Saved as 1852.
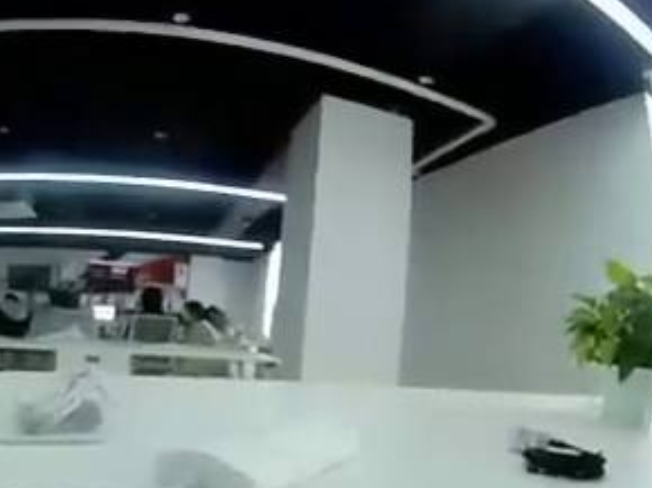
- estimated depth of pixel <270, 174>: 488 centimetres
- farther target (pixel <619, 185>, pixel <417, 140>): Pixel <417, 140>
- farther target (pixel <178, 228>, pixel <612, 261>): Pixel <178, 228>
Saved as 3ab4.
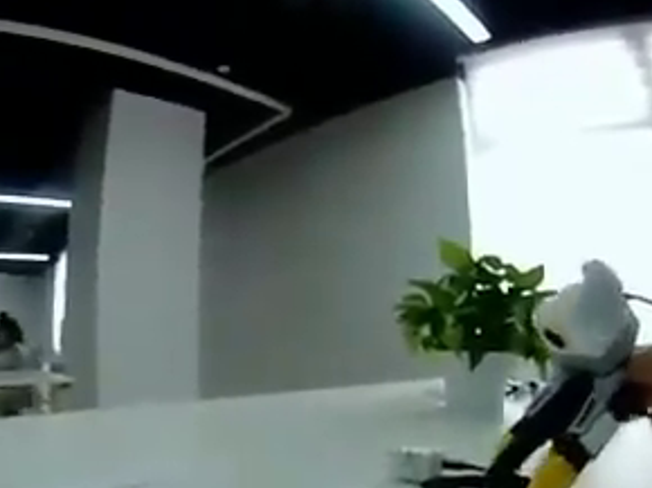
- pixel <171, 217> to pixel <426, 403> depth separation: 218 centimetres
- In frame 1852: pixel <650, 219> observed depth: 225 centimetres
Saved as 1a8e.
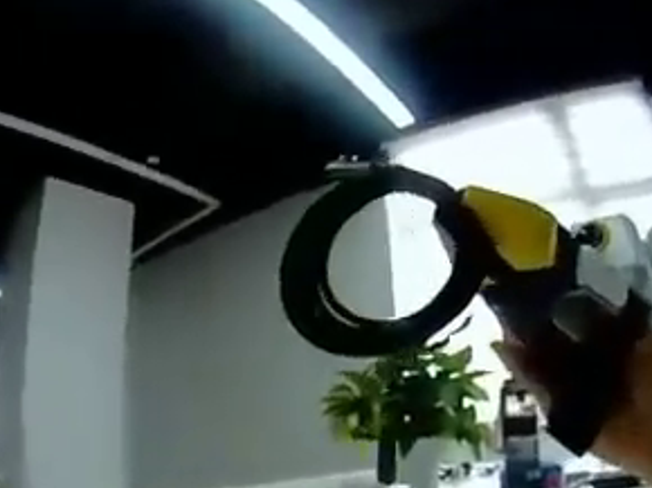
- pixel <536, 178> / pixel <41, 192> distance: 310 centimetres
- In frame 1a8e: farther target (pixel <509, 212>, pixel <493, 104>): Pixel <493, 104>
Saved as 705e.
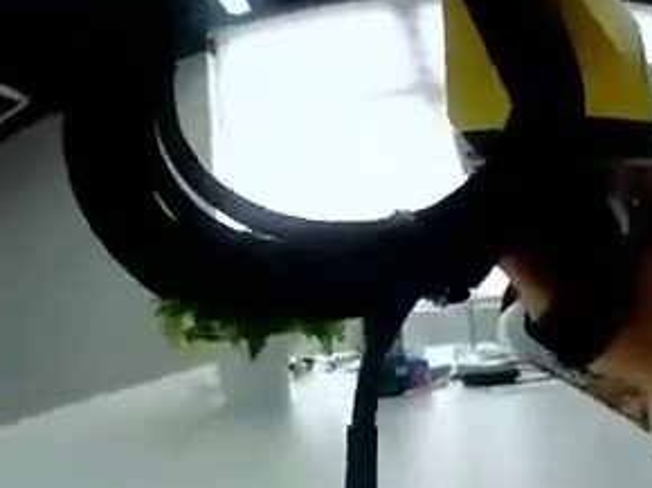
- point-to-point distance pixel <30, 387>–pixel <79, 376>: 47 centimetres
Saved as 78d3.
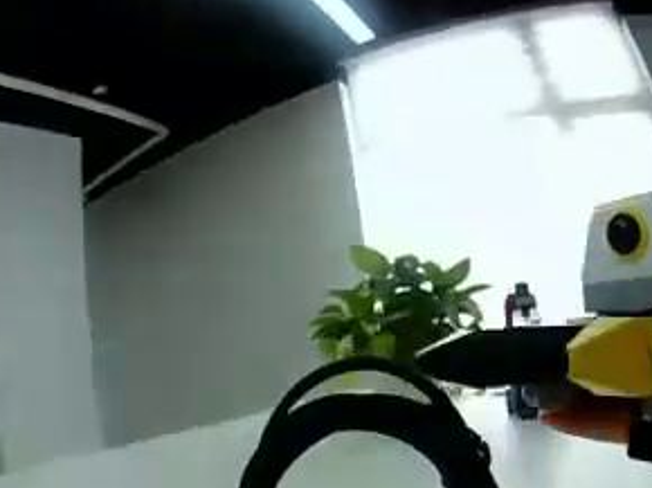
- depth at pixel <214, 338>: 299 centimetres
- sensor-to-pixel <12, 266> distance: 250 centimetres
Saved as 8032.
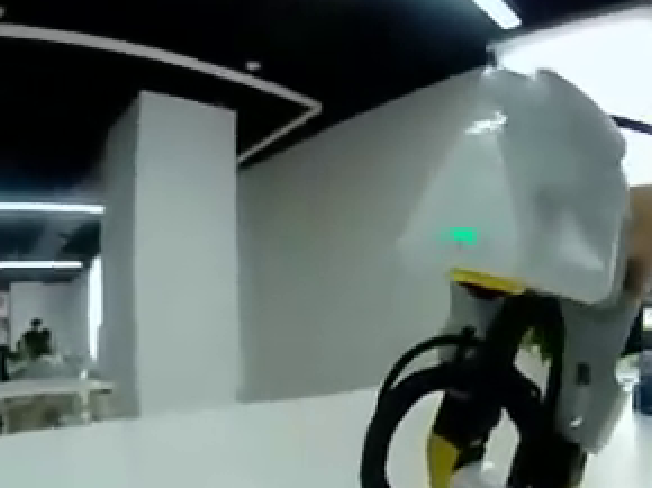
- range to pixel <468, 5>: 251 centimetres
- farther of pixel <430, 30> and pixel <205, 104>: Pixel <205, 104>
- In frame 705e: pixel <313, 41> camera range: 251 centimetres
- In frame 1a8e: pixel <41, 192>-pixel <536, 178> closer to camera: Pixel <536, 178>
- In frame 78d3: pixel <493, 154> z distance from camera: 234 centimetres
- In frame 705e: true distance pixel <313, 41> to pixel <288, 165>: 75 centimetres
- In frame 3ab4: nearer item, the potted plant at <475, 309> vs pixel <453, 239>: The potted plant at <475, 309>
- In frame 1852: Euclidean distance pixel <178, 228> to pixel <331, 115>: 292 centimetres
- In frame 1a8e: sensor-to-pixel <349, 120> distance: 300 centimetres
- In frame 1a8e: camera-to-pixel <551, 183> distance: 237 centimetres
